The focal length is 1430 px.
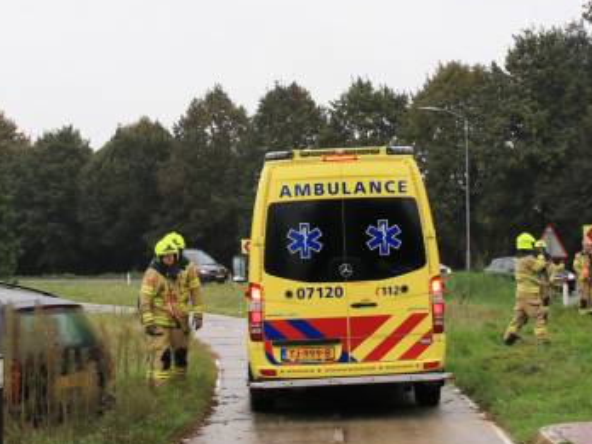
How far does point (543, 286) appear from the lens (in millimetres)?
21713

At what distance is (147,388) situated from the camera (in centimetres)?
1414

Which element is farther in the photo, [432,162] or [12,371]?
[432,162]

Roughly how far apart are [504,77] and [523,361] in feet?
181

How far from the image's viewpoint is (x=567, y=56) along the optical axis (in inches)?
2902

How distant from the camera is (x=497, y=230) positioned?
74565mm

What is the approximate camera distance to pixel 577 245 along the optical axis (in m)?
71.5

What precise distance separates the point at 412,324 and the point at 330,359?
2.96 ft

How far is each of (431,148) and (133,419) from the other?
6486cm

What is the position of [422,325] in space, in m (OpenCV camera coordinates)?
(1.28, 1.05, 14.57)

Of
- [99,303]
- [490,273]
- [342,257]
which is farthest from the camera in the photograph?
[490,273]

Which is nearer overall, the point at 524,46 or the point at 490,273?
the point at 490,273

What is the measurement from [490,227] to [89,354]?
62.1 metres

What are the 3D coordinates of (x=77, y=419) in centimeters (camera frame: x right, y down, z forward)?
(-193, 174, 1282)

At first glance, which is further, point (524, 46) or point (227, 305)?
point (524, 46)

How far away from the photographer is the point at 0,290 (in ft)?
45.2

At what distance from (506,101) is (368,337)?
59.0 meters

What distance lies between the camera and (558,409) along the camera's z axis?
553 inches

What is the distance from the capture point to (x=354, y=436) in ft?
44.4

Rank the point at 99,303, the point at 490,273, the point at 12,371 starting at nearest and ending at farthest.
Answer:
the point at 12,371 < the point at 99,303 < the point at 490,273

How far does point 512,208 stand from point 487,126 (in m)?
4.41

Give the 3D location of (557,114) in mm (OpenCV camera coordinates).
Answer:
(13230, -5422, 72156)

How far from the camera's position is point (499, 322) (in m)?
27.7
